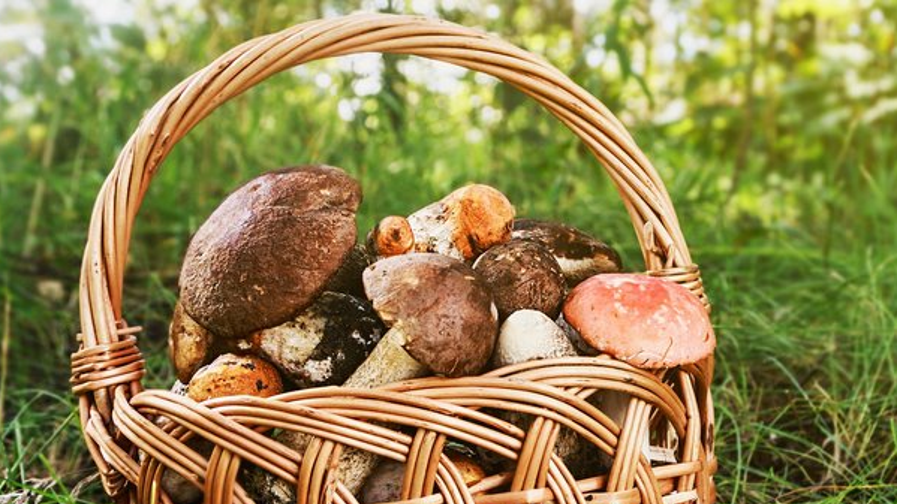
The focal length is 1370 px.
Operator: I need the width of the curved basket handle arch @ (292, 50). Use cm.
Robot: Around 27.9 cm across.
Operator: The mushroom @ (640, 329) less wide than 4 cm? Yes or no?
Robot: no
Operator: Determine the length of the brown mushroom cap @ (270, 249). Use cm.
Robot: It's about 11.4 cm long.
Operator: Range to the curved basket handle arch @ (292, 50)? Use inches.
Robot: I'd say 29.0 in.
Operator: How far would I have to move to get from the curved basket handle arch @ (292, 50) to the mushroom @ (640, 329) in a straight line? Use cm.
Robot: About 24.0 cm apart.
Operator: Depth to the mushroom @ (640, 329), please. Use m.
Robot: Approximately 0.745 m.
